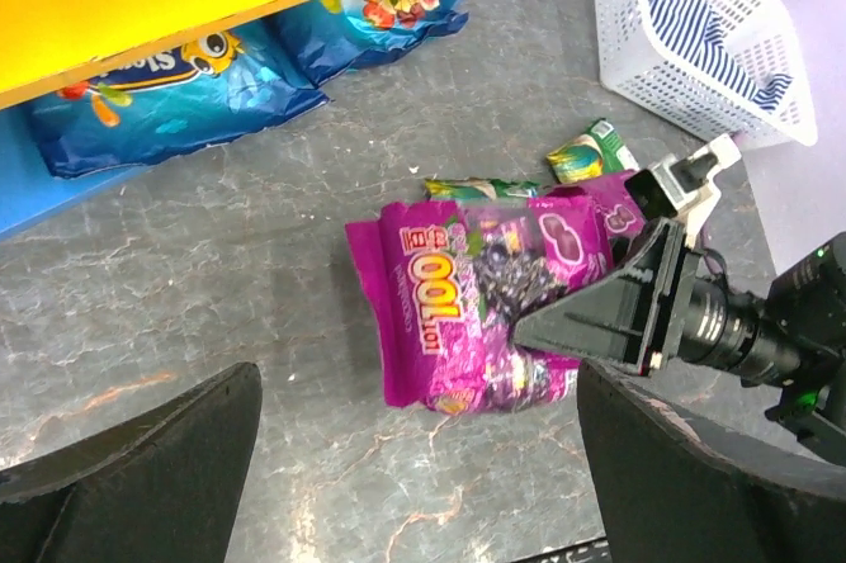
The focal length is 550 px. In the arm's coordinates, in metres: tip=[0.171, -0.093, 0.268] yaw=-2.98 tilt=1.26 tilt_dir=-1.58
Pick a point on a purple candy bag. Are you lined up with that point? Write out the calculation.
Purple candy bag: at (448, 292)
Spot straight below the gripper: (231, 448)
Error right in the image ≈ 0.094 m
Error up in the image ≈ 0.086 m
Image right, in the arm's axes = (cos(yaw), sin(yaw)) = (cos(-2.98), sin(-2.98)) = (-0.987, -0.161)
Image up, in the arm's axes = (-sin(yaw), cos(yaw)) = (0.161, -0.987)
Move = error right × image right + error up × image up = 0.094 × (-0.987, -0.161) + 0.086 × (0.161, -0.987) = (-0.079, -0.100) m
Target = tip + move = (0.171, -0.093) + (-0.079, -0.100) = (0.092, -0.193) m
Length of the move = √((-0.079)² + (-0.100)²) = 0.127 m
Lined up (within 0.02 m)? 0.127 ≥ 0.02, so no
